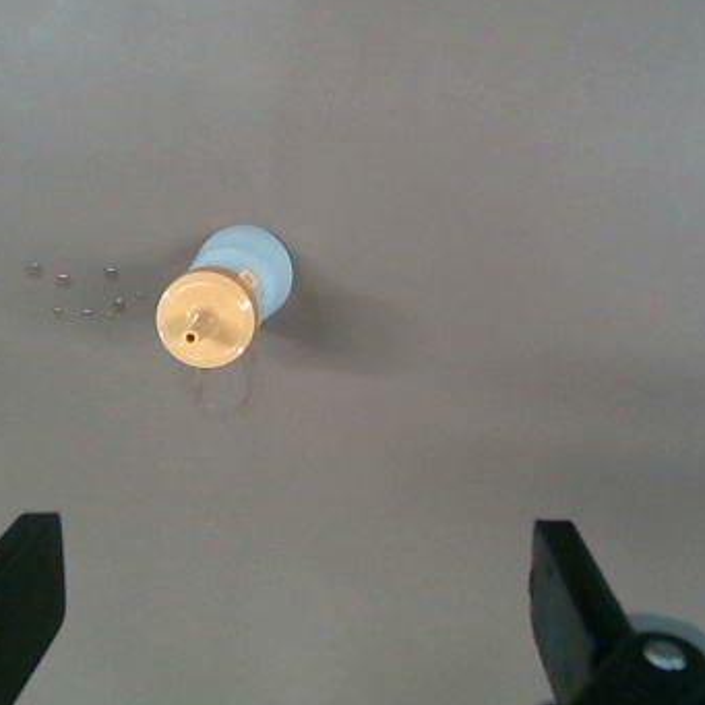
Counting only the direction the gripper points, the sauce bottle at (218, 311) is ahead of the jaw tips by 26.4cm.
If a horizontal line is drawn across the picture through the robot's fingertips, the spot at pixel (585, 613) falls below it.
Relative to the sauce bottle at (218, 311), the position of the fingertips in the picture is lower.
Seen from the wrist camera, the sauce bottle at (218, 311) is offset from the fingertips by 6.0cm to the left.
